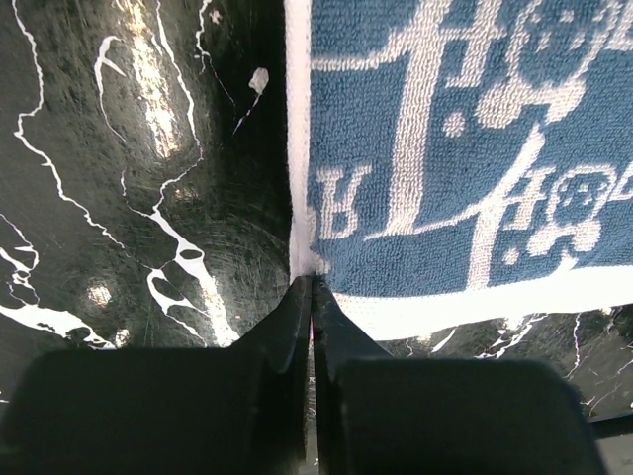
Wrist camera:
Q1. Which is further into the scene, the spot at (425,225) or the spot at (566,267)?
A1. the spot at (566,267)

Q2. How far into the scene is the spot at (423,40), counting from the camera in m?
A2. roughly 0.100 m

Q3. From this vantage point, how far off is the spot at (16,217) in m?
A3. roughly 0.119 m

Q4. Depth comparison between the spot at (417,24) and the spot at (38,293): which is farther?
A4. the spot at (38,293)

